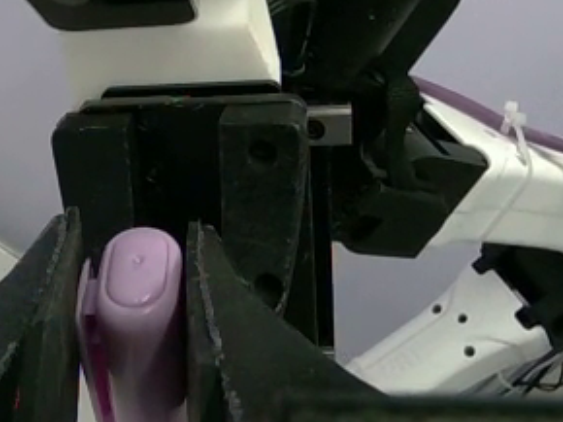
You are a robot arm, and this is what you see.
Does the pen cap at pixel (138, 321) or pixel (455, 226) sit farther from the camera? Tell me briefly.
Of the pen cap at pixel (138, 321) and pixel (455, 226), the camera is farther from pixel (455, 226).
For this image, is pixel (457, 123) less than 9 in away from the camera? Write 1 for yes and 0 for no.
0
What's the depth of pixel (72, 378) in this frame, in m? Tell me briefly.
Pixel (72, 378) sits 0.075 m from the camera.
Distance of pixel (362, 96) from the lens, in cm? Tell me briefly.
Relative to the camera, pixel (362, 96) sits at a depth of 28.5 cm.
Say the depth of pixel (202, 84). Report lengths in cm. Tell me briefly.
From the viewpoint of this photo, pixel (202, 84) is 20.5 cm away.
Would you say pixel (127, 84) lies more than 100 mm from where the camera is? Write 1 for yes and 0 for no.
1
